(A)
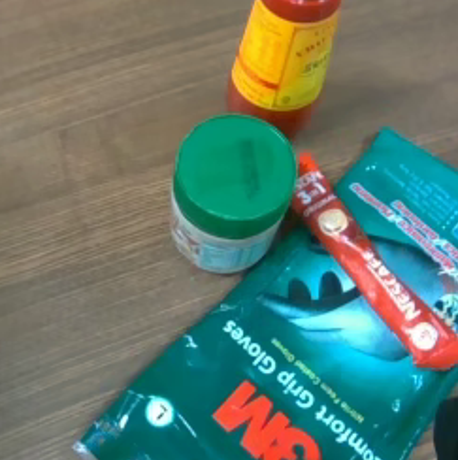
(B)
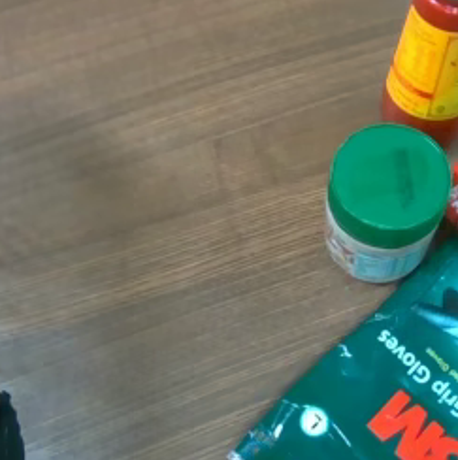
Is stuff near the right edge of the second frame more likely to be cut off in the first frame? no
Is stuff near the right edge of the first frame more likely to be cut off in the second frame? yes
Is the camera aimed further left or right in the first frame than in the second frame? right
